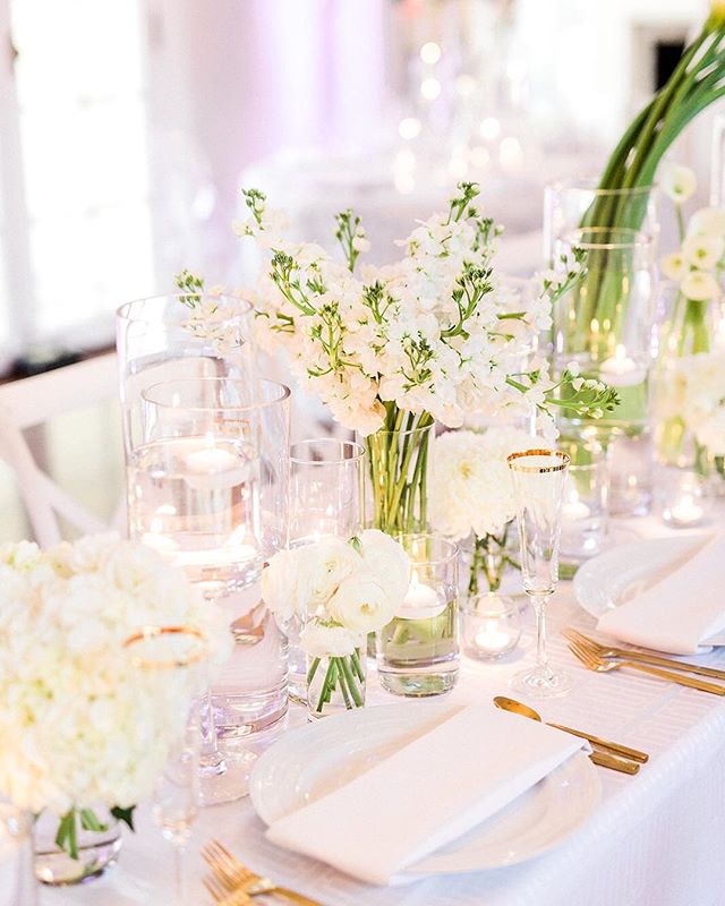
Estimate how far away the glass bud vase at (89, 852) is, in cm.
151.5
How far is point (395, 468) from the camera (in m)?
1.875
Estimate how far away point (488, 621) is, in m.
1.899
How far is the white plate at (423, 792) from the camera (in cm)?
160.2
